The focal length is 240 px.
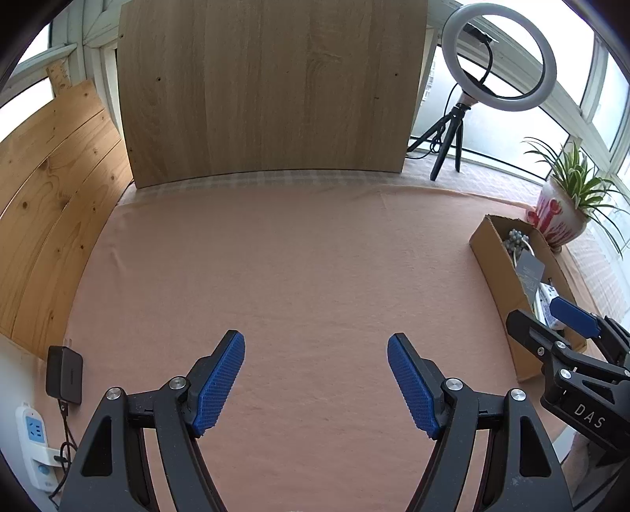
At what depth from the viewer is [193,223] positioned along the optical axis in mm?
325

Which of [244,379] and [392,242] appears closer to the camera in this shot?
[244,379]

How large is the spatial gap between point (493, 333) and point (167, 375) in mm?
405

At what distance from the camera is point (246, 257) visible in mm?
298

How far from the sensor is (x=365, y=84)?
327mm

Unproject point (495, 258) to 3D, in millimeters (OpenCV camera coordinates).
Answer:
(263, -14, 284)

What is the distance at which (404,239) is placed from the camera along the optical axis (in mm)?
344

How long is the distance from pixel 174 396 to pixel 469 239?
0.45 metres

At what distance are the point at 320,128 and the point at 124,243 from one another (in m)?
0.38

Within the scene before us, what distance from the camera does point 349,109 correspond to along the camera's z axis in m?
0.36

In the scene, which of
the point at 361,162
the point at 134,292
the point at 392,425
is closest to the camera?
the point at 392,425

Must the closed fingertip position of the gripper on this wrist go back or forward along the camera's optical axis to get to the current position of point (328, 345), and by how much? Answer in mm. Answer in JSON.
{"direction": "forward", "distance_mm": 112}

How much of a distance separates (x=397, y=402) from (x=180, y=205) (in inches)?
16.39

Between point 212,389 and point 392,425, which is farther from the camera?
point 392,425

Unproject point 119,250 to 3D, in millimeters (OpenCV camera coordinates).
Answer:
(-305, -27, 283)

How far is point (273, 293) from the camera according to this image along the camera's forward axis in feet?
0.89

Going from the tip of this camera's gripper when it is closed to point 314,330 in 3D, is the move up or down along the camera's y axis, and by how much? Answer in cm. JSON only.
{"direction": "down", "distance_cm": 3.1}

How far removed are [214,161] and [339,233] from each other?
267 mm

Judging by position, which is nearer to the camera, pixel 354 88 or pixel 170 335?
pixel 170 335

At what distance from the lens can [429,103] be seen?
1.503 feet

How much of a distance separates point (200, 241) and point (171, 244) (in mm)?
46

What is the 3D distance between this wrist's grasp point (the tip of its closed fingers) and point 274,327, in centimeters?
12.9

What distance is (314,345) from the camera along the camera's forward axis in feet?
0.79

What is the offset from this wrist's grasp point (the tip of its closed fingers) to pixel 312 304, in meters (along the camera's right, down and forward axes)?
(-0.004, 0.006, 0.138)

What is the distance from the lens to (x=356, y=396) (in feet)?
0.70

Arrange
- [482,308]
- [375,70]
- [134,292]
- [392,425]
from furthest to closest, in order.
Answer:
[375,70] > [482,308] > [134,292] > [392,425]

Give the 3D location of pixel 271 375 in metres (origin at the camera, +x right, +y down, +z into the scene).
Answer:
(-0.044, 0.105, 0.218)
